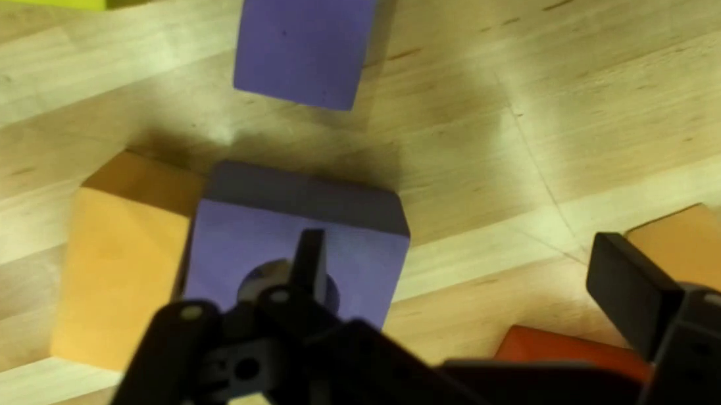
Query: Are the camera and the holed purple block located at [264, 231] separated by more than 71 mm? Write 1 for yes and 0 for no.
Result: 1
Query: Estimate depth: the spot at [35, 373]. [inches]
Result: 9.5 in.
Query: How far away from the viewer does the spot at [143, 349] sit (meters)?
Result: 0.095 m.
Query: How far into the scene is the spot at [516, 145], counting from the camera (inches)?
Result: 7.9 in.
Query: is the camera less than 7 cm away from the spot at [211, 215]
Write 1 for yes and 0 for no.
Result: 0
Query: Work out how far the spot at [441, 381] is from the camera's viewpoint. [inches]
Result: 3.1 in.
